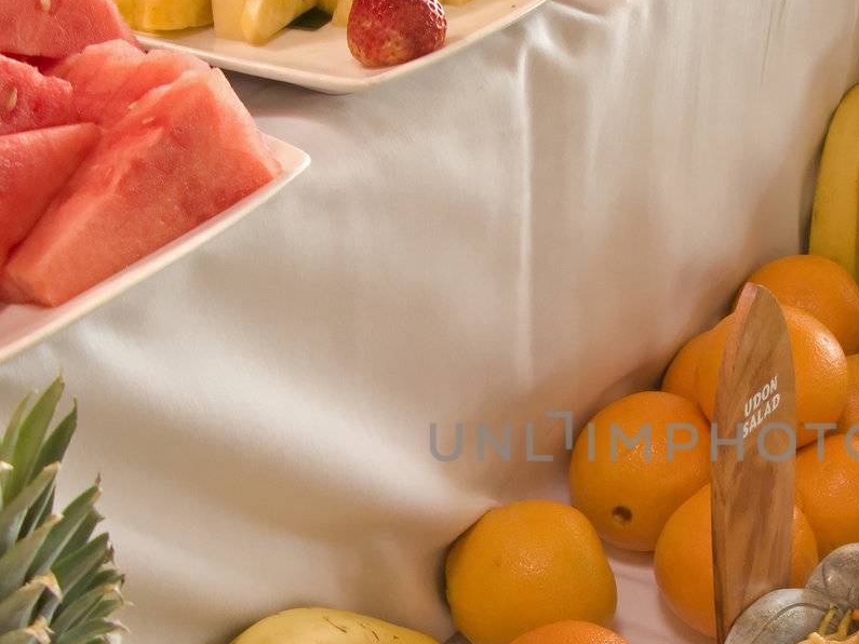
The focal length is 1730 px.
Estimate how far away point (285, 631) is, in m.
0.678
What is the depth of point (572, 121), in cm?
78.7
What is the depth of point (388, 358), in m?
0.727
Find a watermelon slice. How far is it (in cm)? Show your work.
Position in the image: (144, 188)
Edges: (5, 298), (244, 108)
Span in pixels = √((244 − 5)² + (298 − 108)²) = 305 px
Real span ≈ 10.2 cm
Distance = focal length × real span / span in pixels = 1730 × 10.2 / 305 = 57.9 cm
